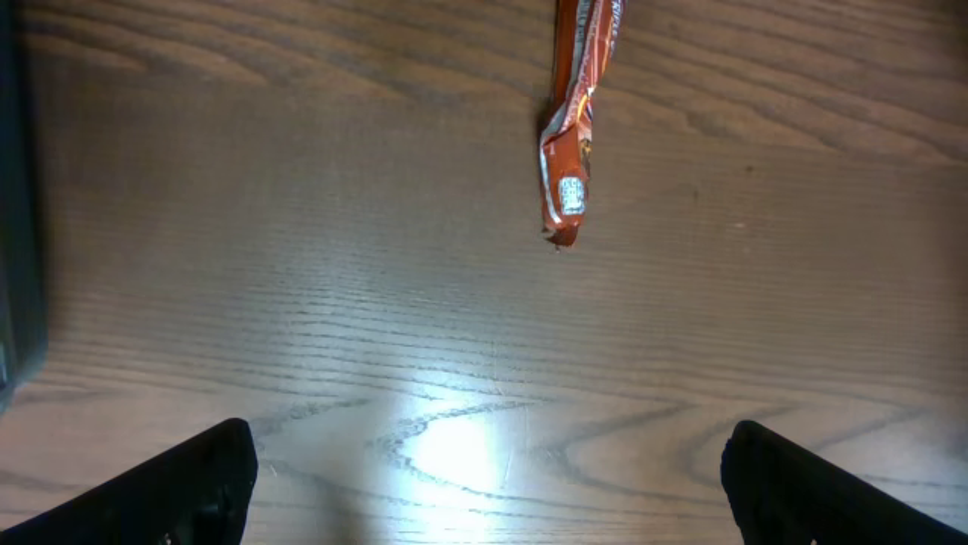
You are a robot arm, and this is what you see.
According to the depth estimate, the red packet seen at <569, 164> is 25.4 cm from the camera.
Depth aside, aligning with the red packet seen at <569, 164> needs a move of 4.2 cm to the right and 1.1 cm up.
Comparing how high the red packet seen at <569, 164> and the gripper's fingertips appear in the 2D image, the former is higher.
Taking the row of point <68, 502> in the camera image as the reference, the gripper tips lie above it.
